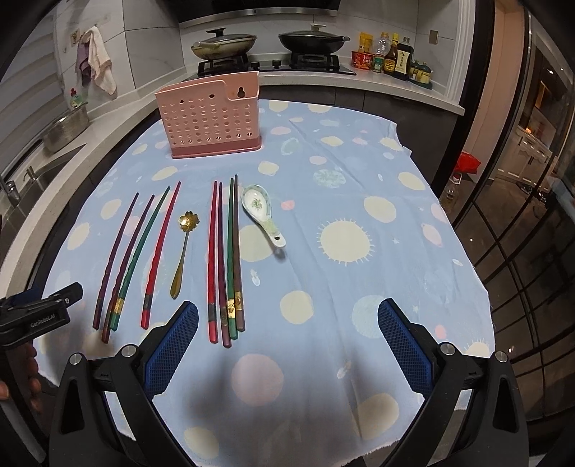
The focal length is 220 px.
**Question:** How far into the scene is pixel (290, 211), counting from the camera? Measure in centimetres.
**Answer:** 29.0 cm

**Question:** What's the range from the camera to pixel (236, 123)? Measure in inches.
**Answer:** 13.6 in

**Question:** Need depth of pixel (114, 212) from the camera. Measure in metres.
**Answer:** 0.295 m

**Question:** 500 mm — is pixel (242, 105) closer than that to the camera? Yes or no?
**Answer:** yes

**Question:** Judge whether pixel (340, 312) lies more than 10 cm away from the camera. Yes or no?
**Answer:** yes

